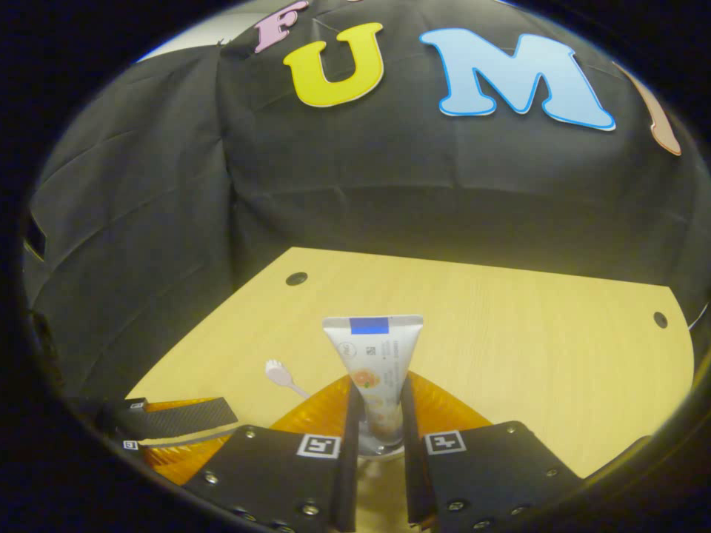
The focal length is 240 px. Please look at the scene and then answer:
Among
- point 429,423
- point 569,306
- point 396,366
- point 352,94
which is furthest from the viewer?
point 352,94

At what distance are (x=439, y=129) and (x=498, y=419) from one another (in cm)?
57.7

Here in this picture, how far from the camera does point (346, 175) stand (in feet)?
1.92

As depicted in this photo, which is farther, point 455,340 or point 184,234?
point 184,234

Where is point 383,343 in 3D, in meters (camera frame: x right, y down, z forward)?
(0.013, 0.041, 0.106)

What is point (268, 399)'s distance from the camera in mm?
263

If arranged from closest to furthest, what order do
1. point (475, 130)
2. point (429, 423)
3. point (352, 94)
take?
point (429, 423) → point (475, 130) → point (352, 94)

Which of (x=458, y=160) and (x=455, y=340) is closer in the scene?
(x=455, y=340)

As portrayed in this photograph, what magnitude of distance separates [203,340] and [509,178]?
0.71 meters

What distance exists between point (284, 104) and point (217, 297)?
792 mm

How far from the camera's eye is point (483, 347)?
0.29 meters

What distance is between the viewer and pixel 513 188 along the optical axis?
377mm

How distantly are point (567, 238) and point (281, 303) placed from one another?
62.3 centimetres

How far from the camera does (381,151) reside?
0.51 m

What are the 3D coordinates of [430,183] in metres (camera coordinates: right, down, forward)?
(0.164, -0.210, 0.484)

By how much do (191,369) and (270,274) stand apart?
13.65 inches

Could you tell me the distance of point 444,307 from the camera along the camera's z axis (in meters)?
0.39

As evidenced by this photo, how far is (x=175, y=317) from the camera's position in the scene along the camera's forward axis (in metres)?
0.74

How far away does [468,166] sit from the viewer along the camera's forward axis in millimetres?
414

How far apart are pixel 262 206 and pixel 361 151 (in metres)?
0.43

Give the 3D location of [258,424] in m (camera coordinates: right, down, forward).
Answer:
(-0.132, 0.226, 0.223)

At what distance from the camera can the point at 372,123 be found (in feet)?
1.56

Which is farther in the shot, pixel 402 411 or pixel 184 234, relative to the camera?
pixel 184 234
